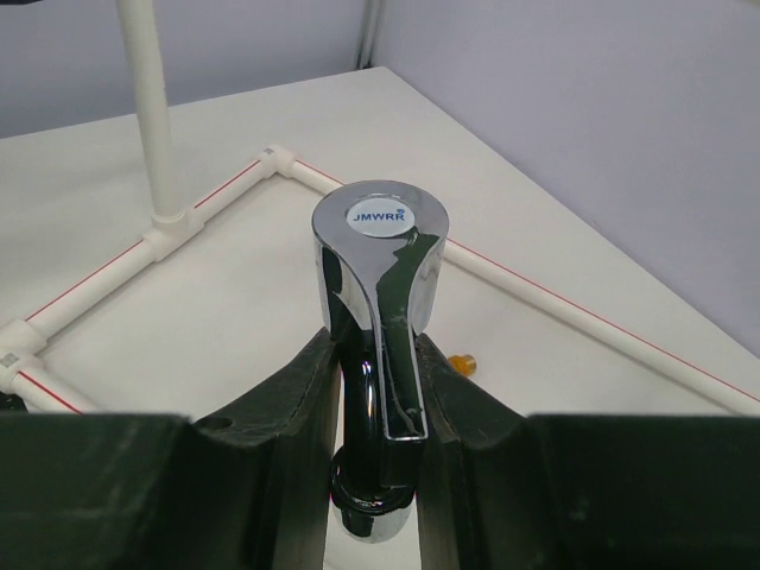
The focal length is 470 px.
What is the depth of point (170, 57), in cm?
68.7
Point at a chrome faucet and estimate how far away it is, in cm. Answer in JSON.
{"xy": [368, 285], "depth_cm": 11.6}
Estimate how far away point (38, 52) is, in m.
0.582
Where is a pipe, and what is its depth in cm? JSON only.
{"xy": [138, 40], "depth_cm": 33.2}
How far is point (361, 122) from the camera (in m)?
0.744
